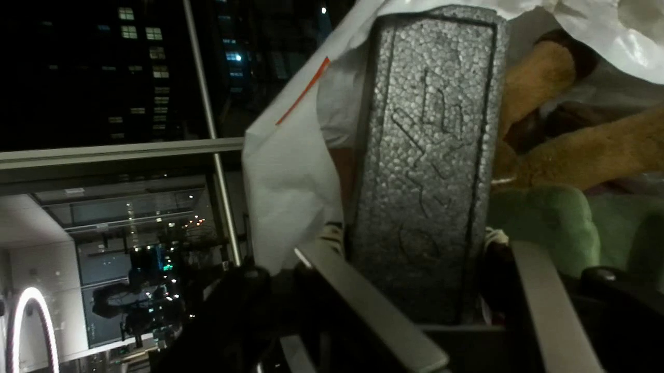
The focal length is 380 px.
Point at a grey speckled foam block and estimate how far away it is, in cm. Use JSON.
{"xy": [437, 63], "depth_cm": 12.7}
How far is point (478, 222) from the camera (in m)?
0.132
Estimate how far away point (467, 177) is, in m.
0.130
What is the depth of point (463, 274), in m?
0.133
